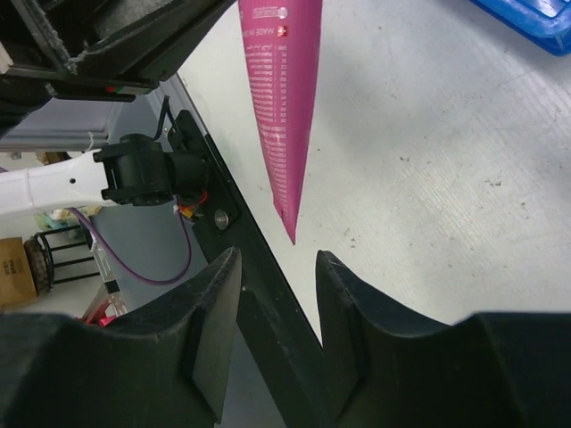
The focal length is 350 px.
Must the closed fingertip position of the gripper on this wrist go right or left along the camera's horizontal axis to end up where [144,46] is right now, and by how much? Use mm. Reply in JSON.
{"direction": "left", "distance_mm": 51}

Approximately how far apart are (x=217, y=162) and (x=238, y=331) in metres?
0.260

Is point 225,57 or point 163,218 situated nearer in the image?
point 225,57

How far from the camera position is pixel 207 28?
15.1cm

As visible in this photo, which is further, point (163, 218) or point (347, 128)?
point (163, 218)

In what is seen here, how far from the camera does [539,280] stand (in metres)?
0.275

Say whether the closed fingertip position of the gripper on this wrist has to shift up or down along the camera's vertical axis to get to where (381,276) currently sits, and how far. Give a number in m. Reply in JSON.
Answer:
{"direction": "down", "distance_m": 0.049}

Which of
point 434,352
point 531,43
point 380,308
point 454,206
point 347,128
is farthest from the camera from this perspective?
point 347,128

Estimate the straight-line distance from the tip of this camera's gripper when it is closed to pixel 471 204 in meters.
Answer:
0.225

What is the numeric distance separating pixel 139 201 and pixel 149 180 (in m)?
0.031

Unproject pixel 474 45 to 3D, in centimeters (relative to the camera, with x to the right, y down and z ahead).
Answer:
(15.5, -13.7, 28.3)

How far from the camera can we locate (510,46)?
10.50 inches

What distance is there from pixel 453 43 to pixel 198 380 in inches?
12.79

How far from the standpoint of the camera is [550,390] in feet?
0.096

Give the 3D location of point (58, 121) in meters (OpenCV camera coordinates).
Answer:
(-0.432, -0.175, 0.666)

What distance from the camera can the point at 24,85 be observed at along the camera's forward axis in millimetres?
157

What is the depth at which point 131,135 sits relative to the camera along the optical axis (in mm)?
440

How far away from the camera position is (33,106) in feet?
0.569

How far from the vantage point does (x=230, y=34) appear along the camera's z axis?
1.542ft

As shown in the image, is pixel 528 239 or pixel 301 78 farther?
pixel 528 239

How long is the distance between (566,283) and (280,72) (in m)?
0.276

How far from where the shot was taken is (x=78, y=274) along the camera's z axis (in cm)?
206.9

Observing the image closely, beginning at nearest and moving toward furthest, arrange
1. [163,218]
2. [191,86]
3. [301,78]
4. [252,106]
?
[301,78]
[252,106]
[191,86]
[163,218]

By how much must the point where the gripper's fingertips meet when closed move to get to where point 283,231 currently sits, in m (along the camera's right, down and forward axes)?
(0.002, 0.005, 0.305)

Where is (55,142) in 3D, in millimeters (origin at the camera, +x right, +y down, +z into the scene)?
(-440, -136, 671)

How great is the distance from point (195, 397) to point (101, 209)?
881mm

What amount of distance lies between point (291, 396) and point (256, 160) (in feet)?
1.075
